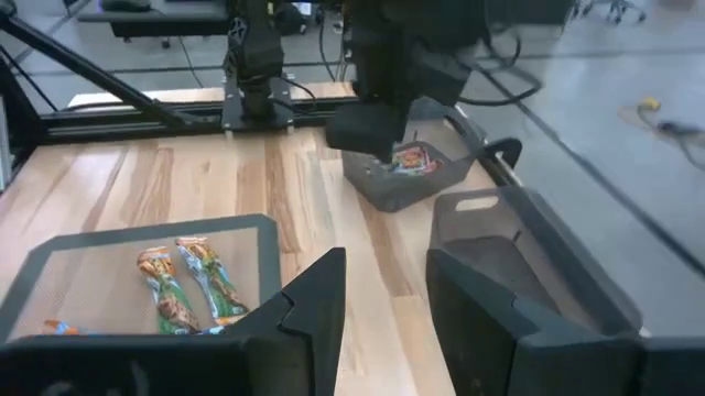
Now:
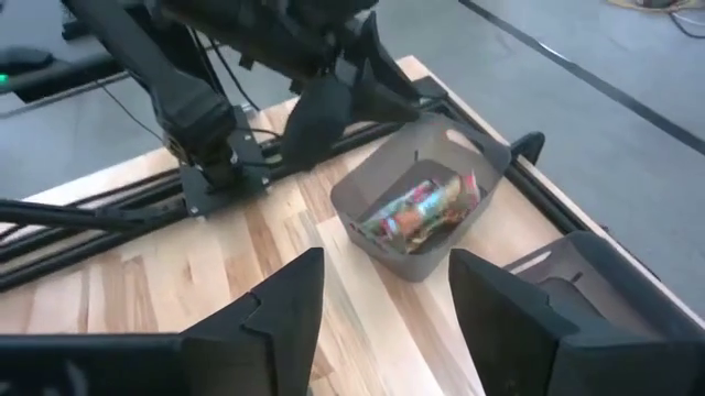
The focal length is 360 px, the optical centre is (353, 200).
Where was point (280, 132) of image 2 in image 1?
[316, 96]
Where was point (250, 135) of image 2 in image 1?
[287, 91]
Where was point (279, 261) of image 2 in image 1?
[282, 177]
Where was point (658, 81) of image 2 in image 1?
[658, 194]
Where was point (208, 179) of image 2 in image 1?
[245, 108]
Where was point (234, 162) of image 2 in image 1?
[270, 98]
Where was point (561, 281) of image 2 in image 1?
[504, 240]
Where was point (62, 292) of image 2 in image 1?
[103, 155]
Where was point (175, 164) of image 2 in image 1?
[220, 98]
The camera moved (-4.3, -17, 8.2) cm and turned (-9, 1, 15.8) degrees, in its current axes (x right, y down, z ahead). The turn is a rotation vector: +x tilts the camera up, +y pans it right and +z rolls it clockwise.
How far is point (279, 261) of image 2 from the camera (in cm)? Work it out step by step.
Match in image 1: (282, 177)
Lens distortion: small
Without the rotation = (282, 177) rotated by (9, -1, -15.8) degrees = (263, 141)
Parallax in y = 141 - 261 = -120 px
Pixels from centre = 141 - 200 = -59 px
Depth = (focal length · move down - pixels from centre · move ahead) / parallax = (360 · (-17) - (-59) · 8.2) / (-120) = (-6120 - (-483.8)) / (-120) = -5636.2 / (-120) = 47.0 cm
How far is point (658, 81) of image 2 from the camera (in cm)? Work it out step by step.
Match in image 1: (658, 194)
Lens distortion: small
Without the rotation = (658, 194) rotated by (9, -1, -15.8) degrees = (636, 54)
Parallax in y = 54 - 81 = -27 px
Pixels from centre = 54 - 200 = -146 px
Depth = (focal length · move down - pixels from centre · move ahead) / parallax = (360 · (-17) - (-146) · 8.2) / (-27) = (-6120 - (-1197.2)) / (-27) = -4922.8 / (-27) = 182.3 cm
